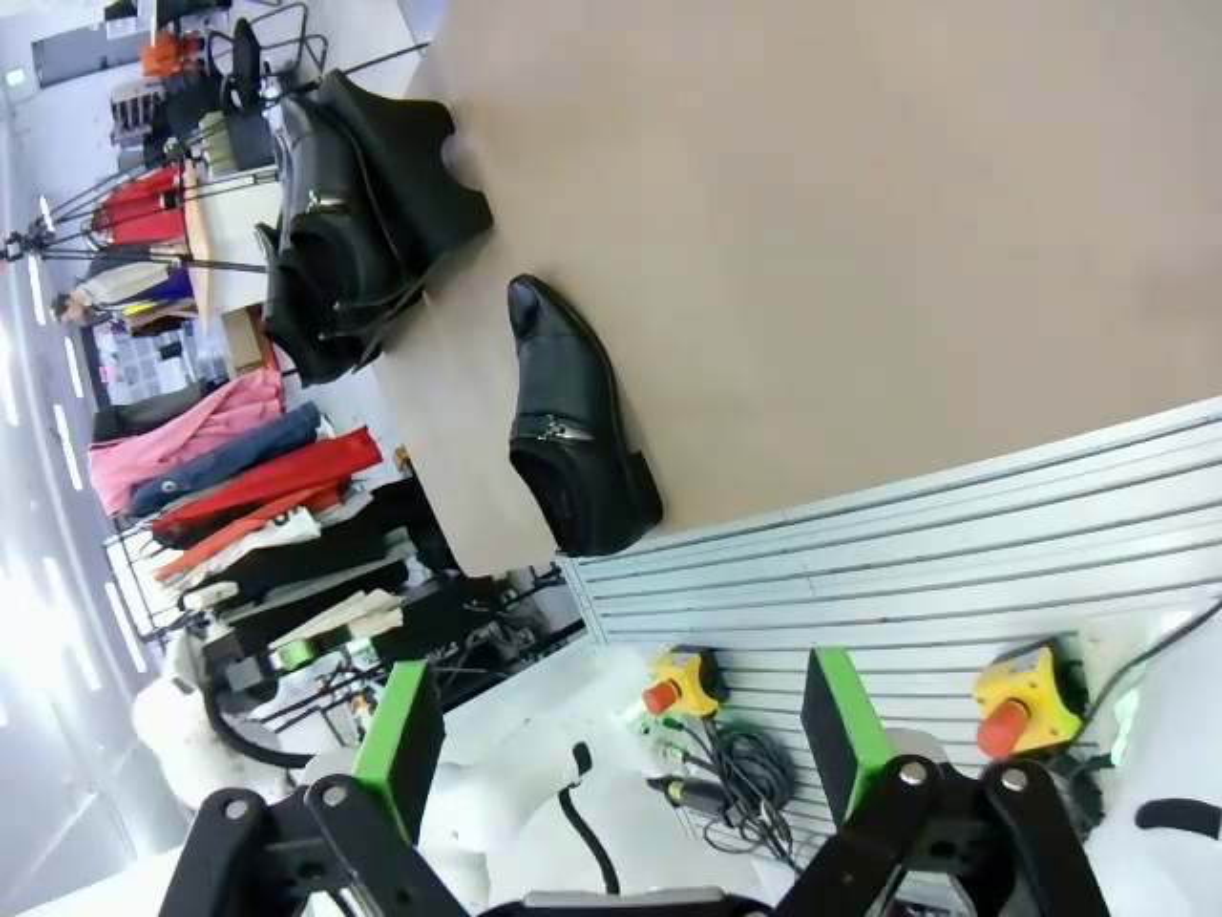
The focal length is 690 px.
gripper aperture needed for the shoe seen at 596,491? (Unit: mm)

99mm.

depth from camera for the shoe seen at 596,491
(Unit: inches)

23.5in.

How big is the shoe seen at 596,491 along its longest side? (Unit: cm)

27.4cm.

